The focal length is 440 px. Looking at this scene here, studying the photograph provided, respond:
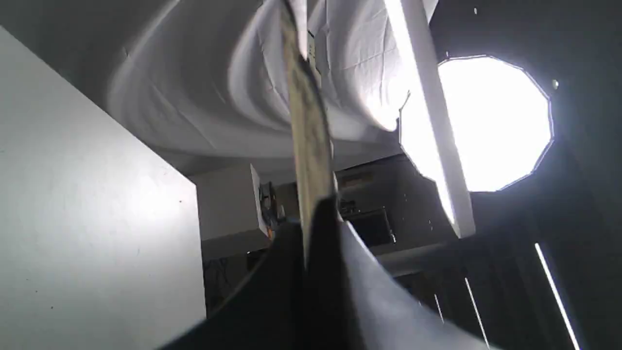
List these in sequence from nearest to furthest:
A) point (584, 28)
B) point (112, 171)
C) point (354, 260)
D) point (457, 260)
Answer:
point (354, 260) < point (112, 171) < point (584, 28) < point (457, 260)

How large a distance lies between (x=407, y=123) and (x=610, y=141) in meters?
1.75

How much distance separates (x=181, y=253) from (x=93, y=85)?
105.3cm

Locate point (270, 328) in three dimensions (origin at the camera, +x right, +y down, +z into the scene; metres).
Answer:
(-0.005, 0.027, 0.067)

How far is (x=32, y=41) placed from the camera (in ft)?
4.43

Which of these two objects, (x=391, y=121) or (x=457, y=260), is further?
(x=457, y=260)

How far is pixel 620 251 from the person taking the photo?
3.38m

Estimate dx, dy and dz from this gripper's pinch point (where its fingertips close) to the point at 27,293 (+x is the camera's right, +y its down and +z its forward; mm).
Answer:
(-248, 98, 268)

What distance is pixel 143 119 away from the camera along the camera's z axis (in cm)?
199.9

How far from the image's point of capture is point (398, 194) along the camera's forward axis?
21.818ft

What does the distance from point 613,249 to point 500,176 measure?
1563 millimetres

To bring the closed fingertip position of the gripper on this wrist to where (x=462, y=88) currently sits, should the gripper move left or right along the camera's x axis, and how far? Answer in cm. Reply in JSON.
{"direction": "right", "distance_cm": 98.0}

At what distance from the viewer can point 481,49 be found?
4.67m

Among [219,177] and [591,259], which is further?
[591,259]

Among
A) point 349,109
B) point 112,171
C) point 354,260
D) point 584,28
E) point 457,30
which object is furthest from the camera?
point 457,30

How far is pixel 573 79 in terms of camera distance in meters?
3.59

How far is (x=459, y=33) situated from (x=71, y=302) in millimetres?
5035

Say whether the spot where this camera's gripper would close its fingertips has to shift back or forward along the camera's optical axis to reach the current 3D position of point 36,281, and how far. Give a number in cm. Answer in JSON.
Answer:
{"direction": "forward", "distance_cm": 28.2}

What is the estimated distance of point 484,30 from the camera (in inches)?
178.96

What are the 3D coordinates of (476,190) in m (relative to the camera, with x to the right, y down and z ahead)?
(1.049, 0.251, 2.699)

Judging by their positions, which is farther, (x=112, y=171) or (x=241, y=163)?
(x=241, y=163)

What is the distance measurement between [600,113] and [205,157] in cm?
299.7

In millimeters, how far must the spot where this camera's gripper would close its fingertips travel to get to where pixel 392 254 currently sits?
6342

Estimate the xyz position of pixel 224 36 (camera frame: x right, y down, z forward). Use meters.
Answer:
(-0.315, -0.434, 1.691)

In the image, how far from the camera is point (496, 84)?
9.009 ft

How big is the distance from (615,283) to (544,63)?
1877mm

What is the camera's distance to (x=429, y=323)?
6.9cm
